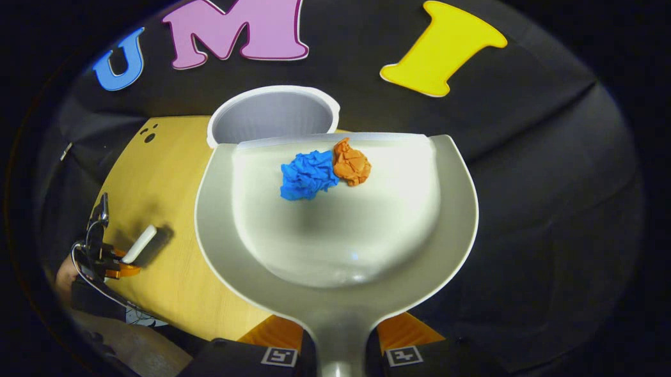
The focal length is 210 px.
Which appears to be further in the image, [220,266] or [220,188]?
[220,188]

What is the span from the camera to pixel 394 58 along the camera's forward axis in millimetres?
307

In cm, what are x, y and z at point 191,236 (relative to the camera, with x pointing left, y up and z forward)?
(36.2, -12.6, 40.7)

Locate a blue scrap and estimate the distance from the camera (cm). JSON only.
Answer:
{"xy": [307, 174], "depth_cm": 16.6}

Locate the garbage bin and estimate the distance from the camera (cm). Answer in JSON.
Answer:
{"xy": [274, 115], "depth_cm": 43.0}

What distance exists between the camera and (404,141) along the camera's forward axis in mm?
171

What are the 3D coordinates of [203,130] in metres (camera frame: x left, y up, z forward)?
(0.443, 0.238, 0.566)

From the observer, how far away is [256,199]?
16.8 cm

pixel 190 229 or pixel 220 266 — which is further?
pixel 190 229

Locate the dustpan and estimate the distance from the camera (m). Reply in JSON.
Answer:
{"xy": [338, 273], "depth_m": 0.140}

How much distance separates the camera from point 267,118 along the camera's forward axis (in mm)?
430

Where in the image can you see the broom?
[140, 245]

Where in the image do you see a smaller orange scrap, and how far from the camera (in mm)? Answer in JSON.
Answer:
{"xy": [351, 162], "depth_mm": 163}

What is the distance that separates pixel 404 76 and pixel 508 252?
0.604 metres

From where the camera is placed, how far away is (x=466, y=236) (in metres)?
0.113

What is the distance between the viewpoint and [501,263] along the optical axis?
42.5 centimetres

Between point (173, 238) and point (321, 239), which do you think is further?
point (173, 238)

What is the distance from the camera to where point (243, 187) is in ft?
0.562

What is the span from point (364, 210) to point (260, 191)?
0.091 metres

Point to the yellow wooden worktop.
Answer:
[152, 192]

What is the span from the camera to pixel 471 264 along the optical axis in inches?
19.78

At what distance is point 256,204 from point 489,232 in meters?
0.639

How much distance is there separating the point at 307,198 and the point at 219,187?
77 millimetres
